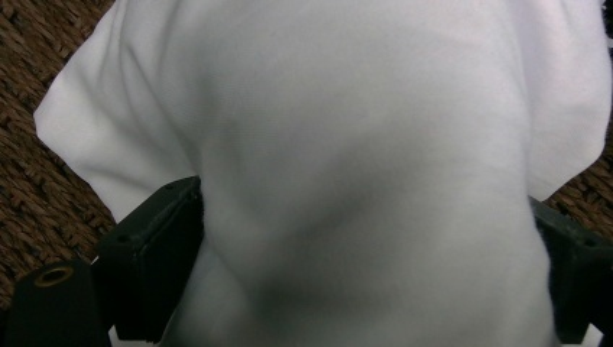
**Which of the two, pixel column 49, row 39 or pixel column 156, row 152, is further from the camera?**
pixel column 49, row 39

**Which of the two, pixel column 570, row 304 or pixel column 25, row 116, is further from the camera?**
pixel column 25, row 116

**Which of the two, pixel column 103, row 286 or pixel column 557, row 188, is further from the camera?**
pixel column 557, row 188

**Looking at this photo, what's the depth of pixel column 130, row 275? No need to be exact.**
6 cm

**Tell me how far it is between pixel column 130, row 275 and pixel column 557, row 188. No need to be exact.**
12 cm

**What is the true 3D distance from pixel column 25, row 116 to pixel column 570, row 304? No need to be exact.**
18 cm

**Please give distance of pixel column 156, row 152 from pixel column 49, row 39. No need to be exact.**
7 cm

